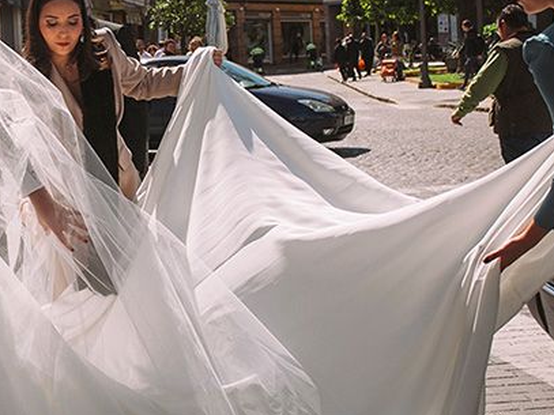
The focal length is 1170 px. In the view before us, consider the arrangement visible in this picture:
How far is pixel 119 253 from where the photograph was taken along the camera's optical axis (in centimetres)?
421

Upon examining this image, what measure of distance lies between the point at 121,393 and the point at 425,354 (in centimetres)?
107

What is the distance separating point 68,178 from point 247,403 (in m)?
1.03

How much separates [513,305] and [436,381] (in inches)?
15.2

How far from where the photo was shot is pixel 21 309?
13.3 ft

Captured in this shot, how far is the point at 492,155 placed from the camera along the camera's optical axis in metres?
16.5

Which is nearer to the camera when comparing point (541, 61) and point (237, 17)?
point (541, 61)

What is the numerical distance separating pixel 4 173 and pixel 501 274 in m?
1.78

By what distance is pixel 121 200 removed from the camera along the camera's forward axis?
170 inches

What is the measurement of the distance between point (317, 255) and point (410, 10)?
4747cm

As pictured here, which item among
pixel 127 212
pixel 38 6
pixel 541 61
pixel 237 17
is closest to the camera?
pixel 541 61

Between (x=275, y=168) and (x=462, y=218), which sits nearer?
(x=462, y=218)

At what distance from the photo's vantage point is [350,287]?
14.6 ft

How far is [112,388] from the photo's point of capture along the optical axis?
4.01 m

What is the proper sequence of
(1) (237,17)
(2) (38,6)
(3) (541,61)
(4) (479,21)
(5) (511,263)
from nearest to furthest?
(3) (541,61)
(5) (511,263)
(2) (38,6)
(4) (479,21)
(1) (237,17)

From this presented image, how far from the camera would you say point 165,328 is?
4100 mm

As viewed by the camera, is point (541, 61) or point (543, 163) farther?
point (543, 163)

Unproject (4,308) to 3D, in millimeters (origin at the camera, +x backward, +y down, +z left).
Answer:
(-4010, 349, 941)

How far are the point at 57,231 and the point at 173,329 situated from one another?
0.55 m

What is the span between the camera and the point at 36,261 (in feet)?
14.3

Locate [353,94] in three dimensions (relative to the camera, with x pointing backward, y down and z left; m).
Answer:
(-35.57, -3.40, -2.29)

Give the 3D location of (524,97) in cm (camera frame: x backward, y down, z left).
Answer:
(-900, -83, -187)

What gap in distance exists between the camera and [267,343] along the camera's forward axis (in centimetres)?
435
